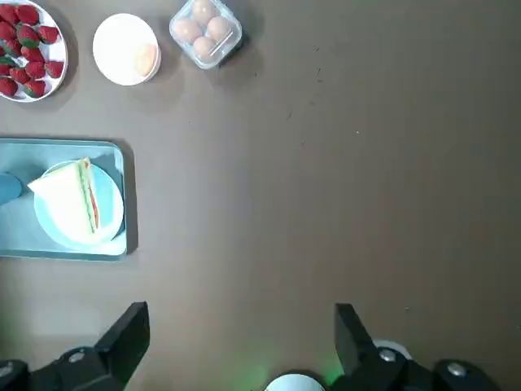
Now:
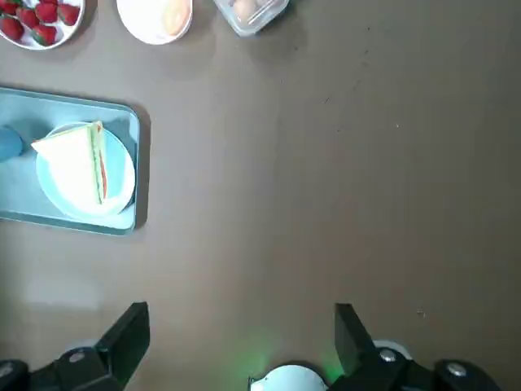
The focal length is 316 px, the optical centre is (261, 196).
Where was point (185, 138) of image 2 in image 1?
[165, 165]
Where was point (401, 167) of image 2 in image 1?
[367, 170]
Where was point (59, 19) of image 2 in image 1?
[47, 74]
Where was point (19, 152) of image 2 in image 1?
[18, 194]
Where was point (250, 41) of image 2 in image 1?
[214, 72]
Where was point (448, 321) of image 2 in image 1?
[438, 315]
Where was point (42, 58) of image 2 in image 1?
[35, 108]
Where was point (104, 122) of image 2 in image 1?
[91, 158]
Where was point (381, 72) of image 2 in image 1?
[335, 87]
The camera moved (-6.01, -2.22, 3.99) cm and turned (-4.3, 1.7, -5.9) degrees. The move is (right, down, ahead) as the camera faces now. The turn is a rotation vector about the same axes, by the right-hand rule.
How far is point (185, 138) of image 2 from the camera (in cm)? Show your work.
Match in image 1: (165, 165)
Lens distortion: small
With the camera's turn undone = (165, 165) rotated by (4.3, -1.7, 5.9) degrees = (159, 130)
Parallax in x = 159 − 185 = -26 px
Pixels from centre = 159 − 261 = -102 px
Depth = (focal length × move right − pixels from centre × move ahead) ÷ parallax = (316 × (-6.01) − (-102) × 3.99) ÷ (-26) = (-1899.16 − (-406.98)) ÷ (-26) = -1492.18 ÷ (-26) = 57.4 cm
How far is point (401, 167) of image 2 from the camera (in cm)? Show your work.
Match in image 1: (367, 170)
Lens distortion: small
With the camera's turn undone = (367, 170) rotated by (4.3, -1.7, 5.9) degrees = (361, 157)
Parallax in x = 361 − 401 = -40 px
Pixels from centre = 361 − 261 = 100 px
Depth = (focal length × move right − pixels from centre × move ahead) ÷ parallax = (316 × (-6.01) − 100 × 3.99) ÷ (-40) = (-1899.16 − 399) ÷ (-40) = -2298.16 ÷ (-40) = 57.5 cm
